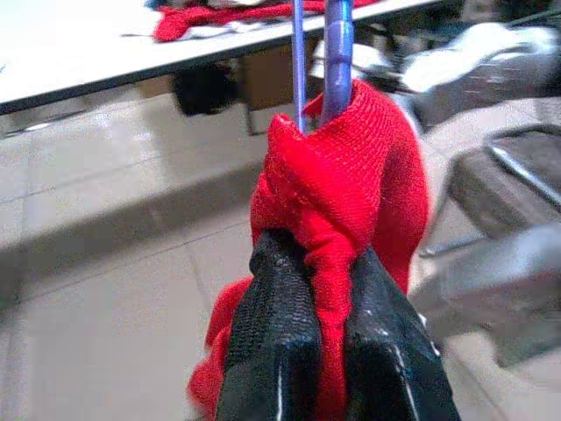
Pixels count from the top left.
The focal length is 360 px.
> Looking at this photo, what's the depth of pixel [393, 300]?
6.4 cm
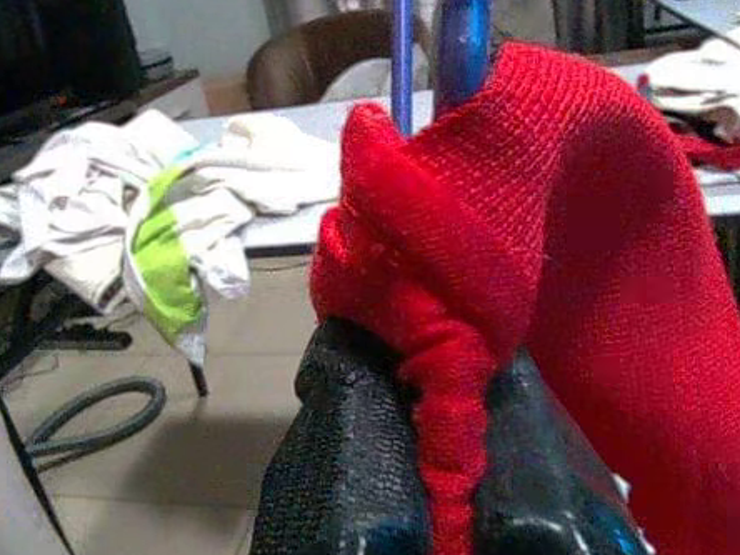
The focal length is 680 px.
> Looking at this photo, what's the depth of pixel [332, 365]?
6.9 cm
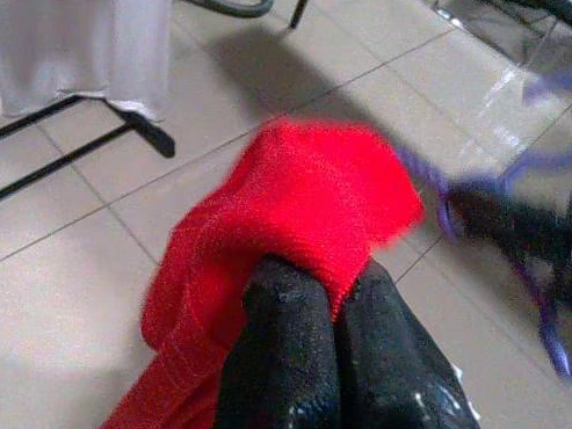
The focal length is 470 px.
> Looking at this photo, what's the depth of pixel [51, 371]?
82.5 cm
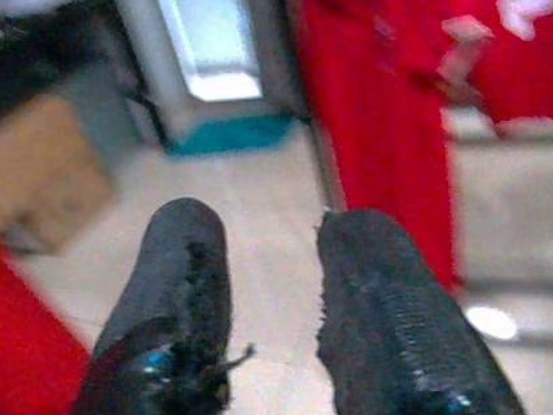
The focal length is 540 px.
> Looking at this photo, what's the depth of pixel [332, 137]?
95.3 cm
